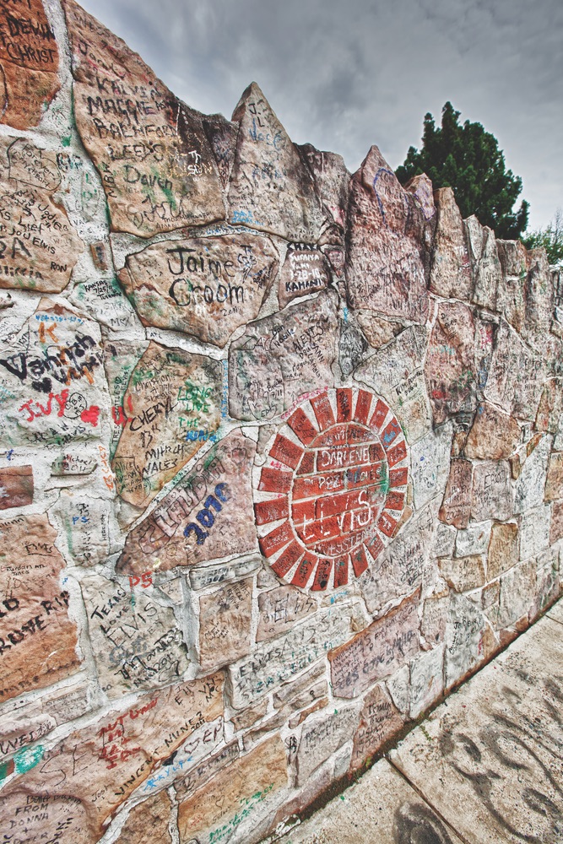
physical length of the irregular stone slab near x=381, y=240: 2.2 ft
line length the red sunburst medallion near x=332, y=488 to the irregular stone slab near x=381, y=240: 3.2 ft
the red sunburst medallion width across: 1.8 ft
